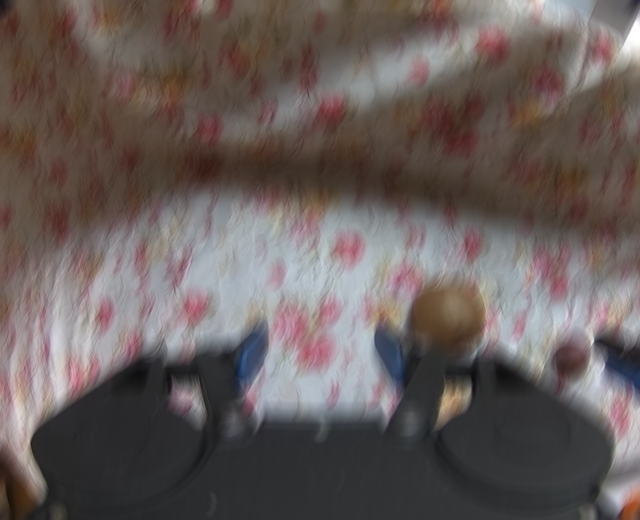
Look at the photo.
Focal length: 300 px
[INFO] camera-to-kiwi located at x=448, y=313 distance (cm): 19
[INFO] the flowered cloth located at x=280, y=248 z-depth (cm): 25
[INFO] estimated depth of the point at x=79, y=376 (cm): 20
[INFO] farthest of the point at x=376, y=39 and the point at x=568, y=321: point at x=568, y=321
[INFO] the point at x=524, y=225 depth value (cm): 25
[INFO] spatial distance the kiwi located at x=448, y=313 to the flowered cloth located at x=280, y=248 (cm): 14
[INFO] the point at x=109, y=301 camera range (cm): 24
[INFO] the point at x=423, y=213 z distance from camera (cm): 26
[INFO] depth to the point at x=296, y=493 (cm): 4
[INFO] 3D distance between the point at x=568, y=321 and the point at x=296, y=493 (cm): 30
